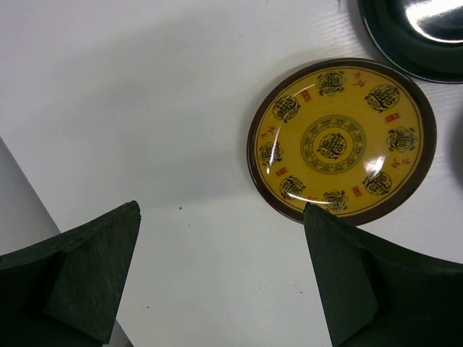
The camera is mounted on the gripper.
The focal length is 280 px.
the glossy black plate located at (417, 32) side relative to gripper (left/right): Right.
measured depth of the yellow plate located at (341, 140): 9.7 inches.
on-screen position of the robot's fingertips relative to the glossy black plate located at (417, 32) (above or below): Below.
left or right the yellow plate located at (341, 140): Right.
